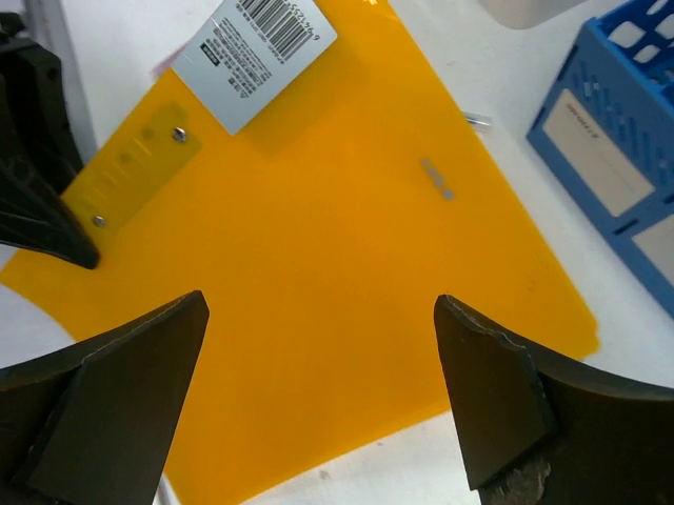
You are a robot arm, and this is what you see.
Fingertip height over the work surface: 187 mm.
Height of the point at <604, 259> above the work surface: 0 mm.
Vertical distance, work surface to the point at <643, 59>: 34 mm.
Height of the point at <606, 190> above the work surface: 43 mm.
